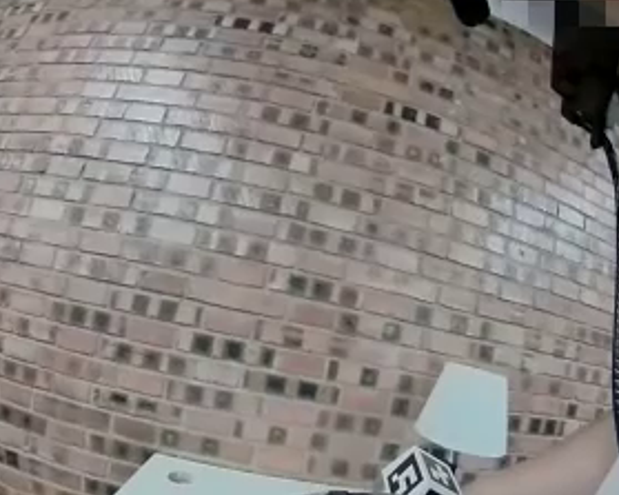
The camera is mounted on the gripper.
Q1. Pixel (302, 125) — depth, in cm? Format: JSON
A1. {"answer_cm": 84.2}

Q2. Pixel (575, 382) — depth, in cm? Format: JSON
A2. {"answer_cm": 74.8}

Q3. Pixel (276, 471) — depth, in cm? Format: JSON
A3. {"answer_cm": 64.1}

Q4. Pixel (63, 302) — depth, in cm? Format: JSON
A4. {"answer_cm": 69.7}

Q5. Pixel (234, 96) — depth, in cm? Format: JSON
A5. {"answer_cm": 84.6}

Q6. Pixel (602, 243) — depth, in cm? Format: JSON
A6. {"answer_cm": 86.4}

